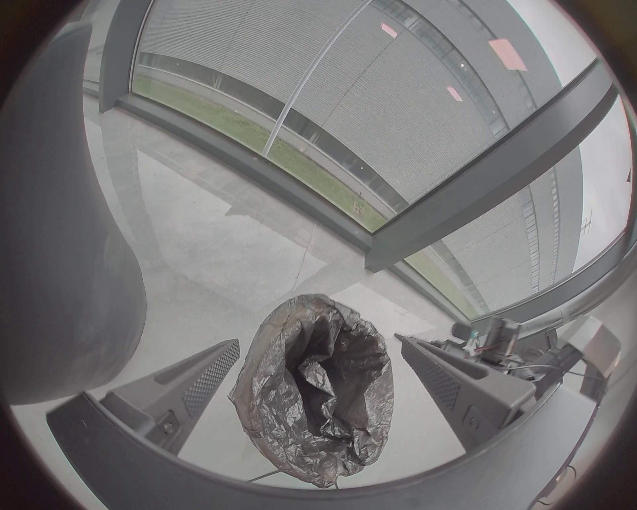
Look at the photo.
[INFO] farther from camera (the spot at (380,244) vs the spot at (271,212)): the spot at (380,244)
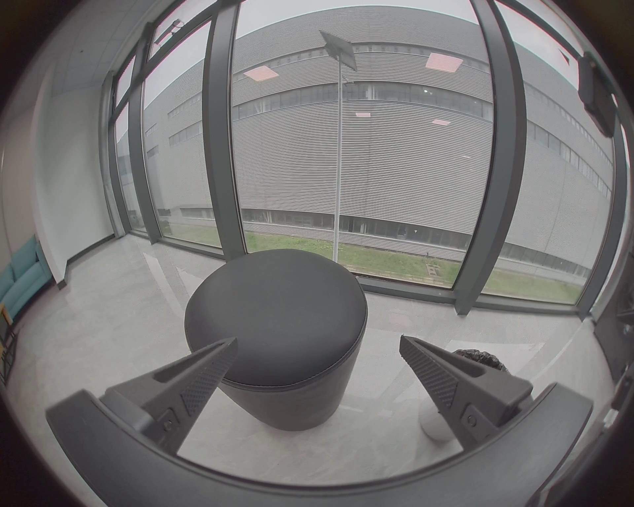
[INFO] farther from camera (the spot at (298,271) vs the spot at (275,239)): the spot at (275,239)
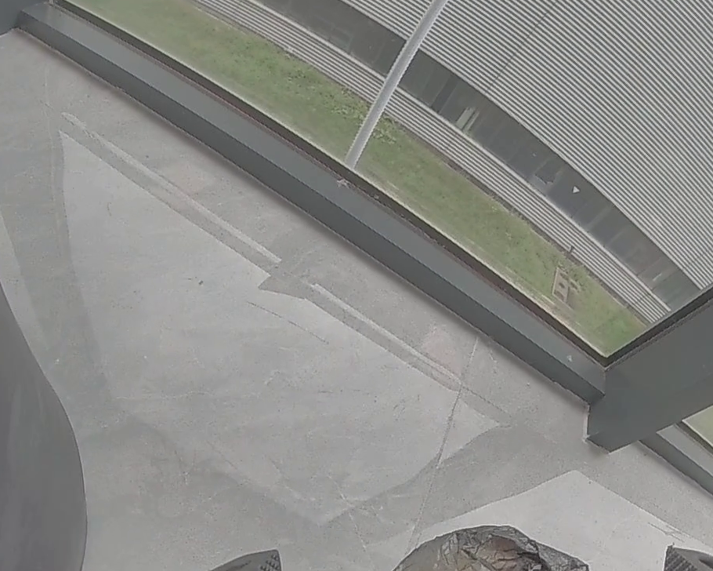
[INFO] farther from camera (the spot at (171,241) vs the spot at (316,248)): the spot at (316,248)
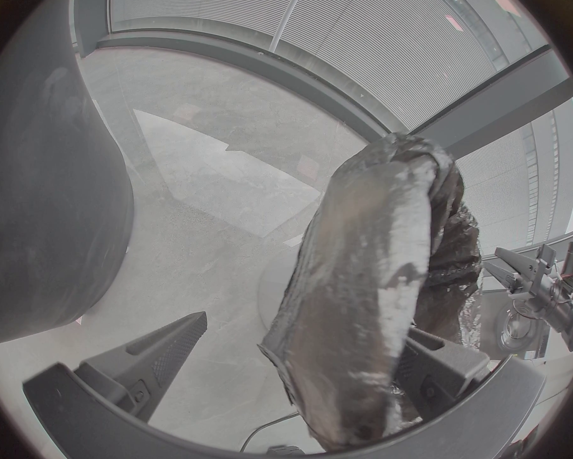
[INFO] farther from camera (the spot at (295,107) vs the spot at (207,239)): the spot at (295,107)
